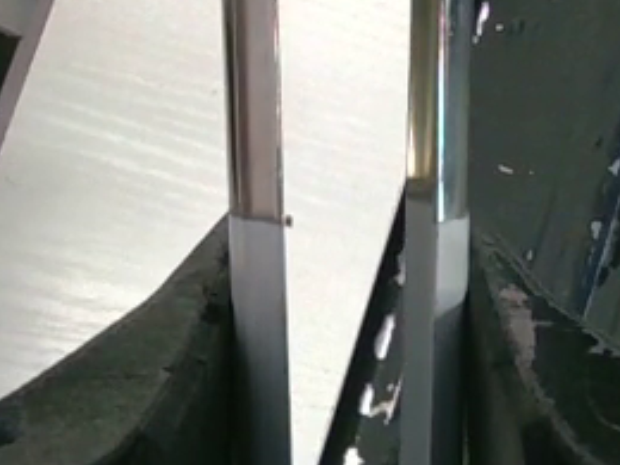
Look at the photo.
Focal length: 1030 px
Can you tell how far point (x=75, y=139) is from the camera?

8.7 inches.

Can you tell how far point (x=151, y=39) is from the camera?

8.7 inches.

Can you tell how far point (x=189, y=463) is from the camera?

3.0 inches.

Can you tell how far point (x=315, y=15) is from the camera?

9.3 inches.

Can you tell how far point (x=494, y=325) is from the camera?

3.9 inches.

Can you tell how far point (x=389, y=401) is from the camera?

10.8 inches.

